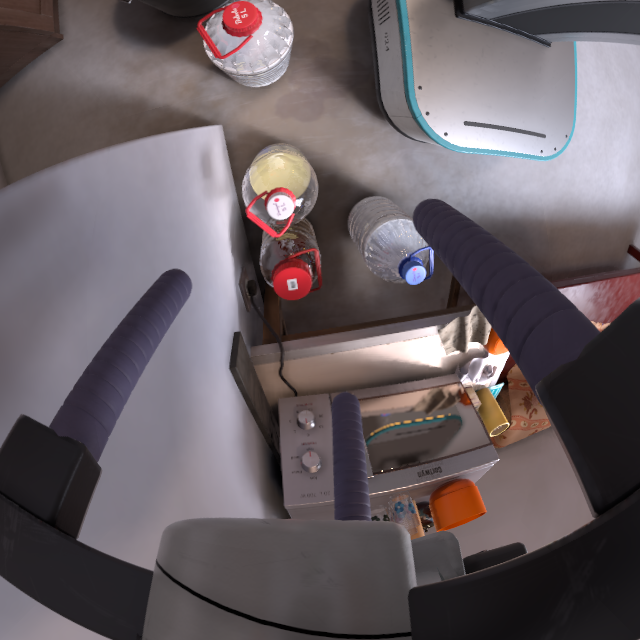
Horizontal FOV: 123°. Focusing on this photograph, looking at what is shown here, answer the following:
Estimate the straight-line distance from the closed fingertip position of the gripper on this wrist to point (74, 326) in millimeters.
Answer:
154

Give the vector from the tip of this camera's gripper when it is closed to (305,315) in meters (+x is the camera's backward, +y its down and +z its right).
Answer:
(-0.902, -0.010, -0.049)

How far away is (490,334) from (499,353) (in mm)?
70

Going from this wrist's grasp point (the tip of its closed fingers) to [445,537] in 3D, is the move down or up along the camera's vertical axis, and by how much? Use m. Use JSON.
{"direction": "down", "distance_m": 0.050}

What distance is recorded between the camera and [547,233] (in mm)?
927

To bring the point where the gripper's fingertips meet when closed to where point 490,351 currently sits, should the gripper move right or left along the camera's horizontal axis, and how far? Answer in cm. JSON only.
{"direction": "right", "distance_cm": 42.2}

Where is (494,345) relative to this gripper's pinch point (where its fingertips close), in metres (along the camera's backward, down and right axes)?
(-0.484, 0.067, 0.420)

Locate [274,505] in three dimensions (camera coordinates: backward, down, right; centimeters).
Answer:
(-57.3, 41.7, -10.2)

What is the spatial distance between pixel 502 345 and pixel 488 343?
39mm

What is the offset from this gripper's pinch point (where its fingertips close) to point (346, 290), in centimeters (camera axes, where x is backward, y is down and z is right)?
(-85.7, -9.4, 9.2)

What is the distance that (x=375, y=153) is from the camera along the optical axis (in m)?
0.719

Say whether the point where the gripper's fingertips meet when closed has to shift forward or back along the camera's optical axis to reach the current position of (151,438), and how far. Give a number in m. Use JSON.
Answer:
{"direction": "forward", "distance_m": 0.069}

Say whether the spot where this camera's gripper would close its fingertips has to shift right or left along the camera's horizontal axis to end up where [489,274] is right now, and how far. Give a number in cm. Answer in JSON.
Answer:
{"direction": "right", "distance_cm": 3.9}

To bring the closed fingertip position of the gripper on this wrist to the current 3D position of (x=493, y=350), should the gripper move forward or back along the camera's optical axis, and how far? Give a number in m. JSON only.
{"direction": "forward", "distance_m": 0.497}

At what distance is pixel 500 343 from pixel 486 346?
37 millimetres

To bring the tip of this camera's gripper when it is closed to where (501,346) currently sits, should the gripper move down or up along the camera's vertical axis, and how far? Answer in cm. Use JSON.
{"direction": "down", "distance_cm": 7.0}

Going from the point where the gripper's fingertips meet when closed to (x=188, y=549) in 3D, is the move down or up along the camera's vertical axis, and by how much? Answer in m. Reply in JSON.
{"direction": "down", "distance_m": 0.041}

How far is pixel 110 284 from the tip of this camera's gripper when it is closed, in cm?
16.9

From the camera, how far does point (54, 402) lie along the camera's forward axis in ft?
0.376

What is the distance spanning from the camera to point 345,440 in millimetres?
143
